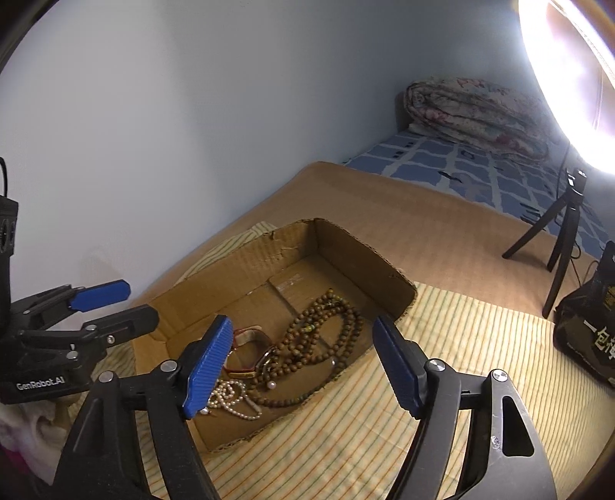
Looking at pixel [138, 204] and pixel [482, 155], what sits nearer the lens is pixel [138, 204].
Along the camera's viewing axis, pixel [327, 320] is 24.5 centimeters out.
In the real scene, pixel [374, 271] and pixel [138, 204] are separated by 34.3 centimeters, point to point.
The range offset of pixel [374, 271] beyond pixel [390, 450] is 10.0 centimeters.
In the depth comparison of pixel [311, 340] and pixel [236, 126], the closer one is pixel [311, 340].
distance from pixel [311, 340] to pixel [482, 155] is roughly 93.3 centimeters
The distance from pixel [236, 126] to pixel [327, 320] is 36.1 centimeters.
